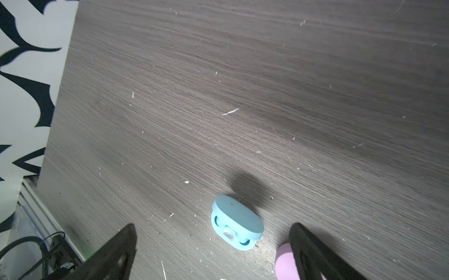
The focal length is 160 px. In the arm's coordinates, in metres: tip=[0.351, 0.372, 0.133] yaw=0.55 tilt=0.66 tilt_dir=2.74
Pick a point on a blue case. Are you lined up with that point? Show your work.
Blue case: at (237, 224)
Spot straight below the gripper: (254, 189)
Error right in the picture ≈ -0.008 m
Error up in the picture ≈ -0.022 m
Picture right, in the arm's axes = (cos(yaw), sin(yaw)) = (cos(0.55), sin(0.55)) = (0.853, 0.523)
Picture up, in the arm's axes = (-sin(yaw), cos(yaw)) = (-0.523, 0.853)
Move = error right × picture right + error up × picture up = -0.008 × (0.853, 0.523) + (-0.022) × (-0.523, 0.853) = (0.005, -0.023) m
New position = tip + move = (0.351, 0.372) + (0.005, -0.023) = (0.356, 0.349) m
Length of the move = √(0.005² + (-0.023)²) = 0.024 m
Lined up (within 0.02 m)? 0.024 ≥ 0.02, so no
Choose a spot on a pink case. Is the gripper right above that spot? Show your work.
Pink case: at (285, 263)
Spot straight below the gripper: (254, 189)
Error right in the picture ≈ 0.034 m
Error up in the picture ≈ -0.063 m
Picture right, in the arm's axes = (cos(yaw), sin(yaw)) = (cos(0.55), sin(0.55)) = (0.853, 0.523)
Picture up, in the arm's axes = (-sin(yaw), cos(yaw)) = (-0.523, 0.853)
Move = error right × picture right + error up × picture up = 0.034 × (0.853, 0.523) + (-0.063) × (-0.523, 0.853) = (0.062, -0.036) m
New position = tip + move = (0.351, 0.372) + (0.062, -0.036) = (0.413, 0.336) m
Length of the move = √(0.062² + (-0.036)²) = 0.072 m
Lined up (within 0.02 m)? 0.072 ≥ 0.02, so no
